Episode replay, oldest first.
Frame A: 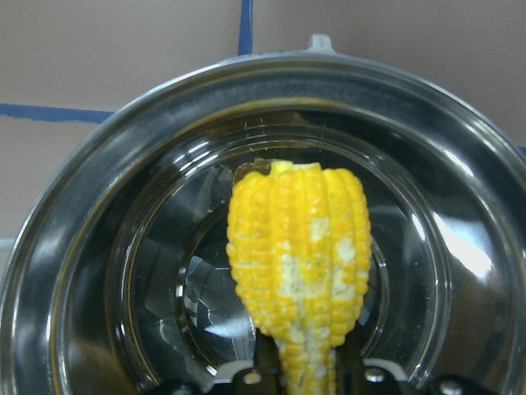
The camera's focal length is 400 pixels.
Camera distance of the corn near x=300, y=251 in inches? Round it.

5 inches

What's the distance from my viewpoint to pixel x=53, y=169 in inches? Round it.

11 inches

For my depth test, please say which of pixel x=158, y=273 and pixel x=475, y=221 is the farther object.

pixel x=158, y=273

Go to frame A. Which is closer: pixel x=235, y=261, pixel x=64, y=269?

pixel x=235, y=261

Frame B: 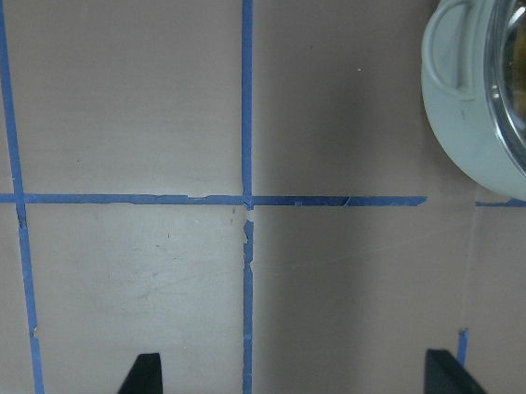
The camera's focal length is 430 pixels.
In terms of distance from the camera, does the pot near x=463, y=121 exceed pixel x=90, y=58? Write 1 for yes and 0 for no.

0

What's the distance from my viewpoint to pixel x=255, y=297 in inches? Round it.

18 inches

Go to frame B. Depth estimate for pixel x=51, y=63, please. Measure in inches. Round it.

17 inches

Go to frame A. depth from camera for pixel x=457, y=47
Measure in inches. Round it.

12 inches

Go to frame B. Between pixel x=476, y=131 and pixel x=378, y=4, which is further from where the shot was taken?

pixel x=378, y=4

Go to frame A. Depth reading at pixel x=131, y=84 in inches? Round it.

11 inches

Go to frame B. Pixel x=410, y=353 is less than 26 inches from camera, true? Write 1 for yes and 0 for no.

1

